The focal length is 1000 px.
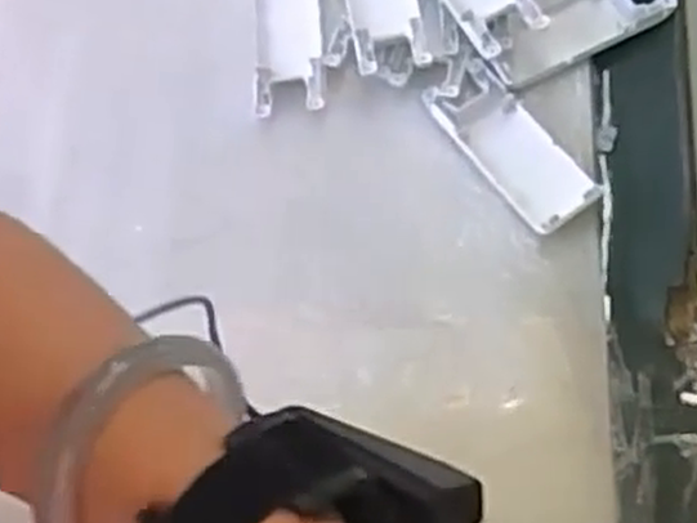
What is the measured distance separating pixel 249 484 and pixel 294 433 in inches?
0.92

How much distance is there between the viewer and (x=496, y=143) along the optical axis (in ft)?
1.71

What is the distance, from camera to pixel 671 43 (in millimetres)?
532

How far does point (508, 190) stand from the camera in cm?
50.5

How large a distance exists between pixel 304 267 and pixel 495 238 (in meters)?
0.10

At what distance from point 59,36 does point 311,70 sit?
155mm

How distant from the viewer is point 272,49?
552mm

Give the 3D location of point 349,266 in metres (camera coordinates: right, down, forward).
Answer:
(0.001, 0.002, 0.500)

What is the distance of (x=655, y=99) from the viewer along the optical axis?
520mm

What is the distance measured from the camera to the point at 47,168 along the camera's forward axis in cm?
55.5

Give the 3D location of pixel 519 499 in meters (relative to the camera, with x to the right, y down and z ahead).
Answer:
(0.077, 0.107, 0.454)

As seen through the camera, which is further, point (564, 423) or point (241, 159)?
point (241, 159)

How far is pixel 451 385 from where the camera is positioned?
473 mm

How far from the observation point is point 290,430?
0.915 ft

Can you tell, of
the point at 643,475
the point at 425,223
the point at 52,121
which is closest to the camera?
the point at 643,475

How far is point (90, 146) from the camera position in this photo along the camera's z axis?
55.5 centimetres

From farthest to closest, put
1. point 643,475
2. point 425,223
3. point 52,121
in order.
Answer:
point 52,121
point 425,223
point 643,475

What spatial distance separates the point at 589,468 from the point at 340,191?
0.605 feet

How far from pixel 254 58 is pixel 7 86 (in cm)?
14.7

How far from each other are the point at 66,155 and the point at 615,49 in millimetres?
307

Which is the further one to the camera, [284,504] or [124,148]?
[124,148]

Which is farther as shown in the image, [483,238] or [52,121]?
[52,121]

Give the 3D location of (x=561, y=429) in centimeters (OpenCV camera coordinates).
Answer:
(9.8, 7.8, 46.1)
